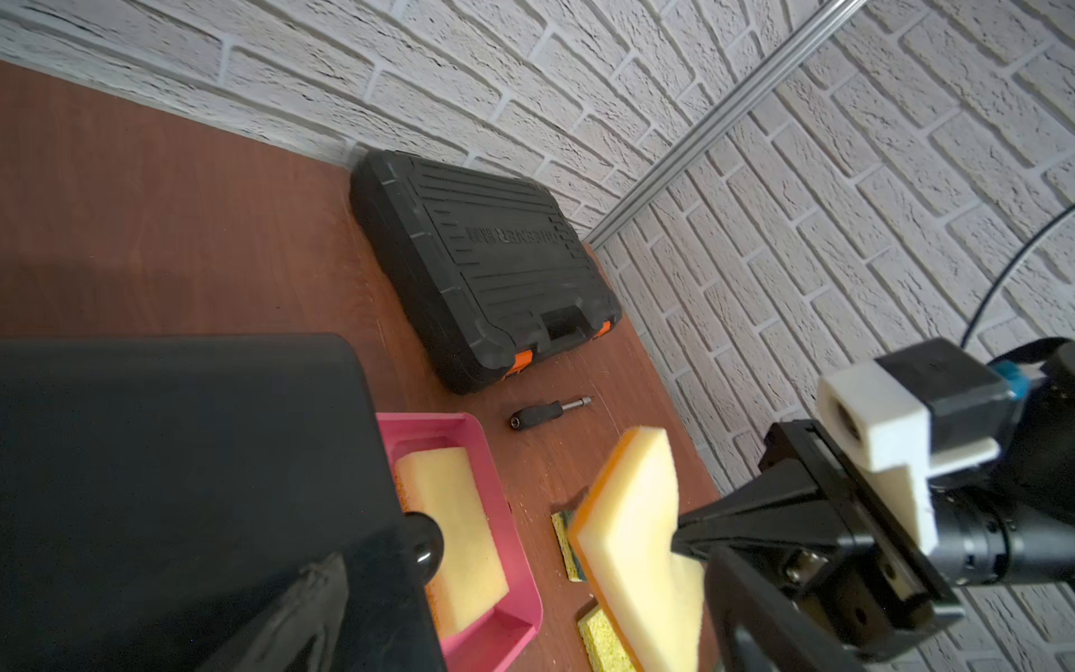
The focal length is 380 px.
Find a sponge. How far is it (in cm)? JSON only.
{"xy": [434, 477], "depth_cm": 29.3}
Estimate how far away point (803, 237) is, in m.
0.663
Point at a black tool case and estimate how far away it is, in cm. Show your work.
Position in the image: (501, 288)
Opposite edges: (435, 162), (540, 361)
Apparent size = √((540 − 435)² + (361 − 162)²) = 225 px
Physical size ≈ 26.8 cm
Distance = focal length × physical size / apparent size = 380 × 26.8 / 225 = 45.3 cm
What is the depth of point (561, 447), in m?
0.493
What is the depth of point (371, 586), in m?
0.130
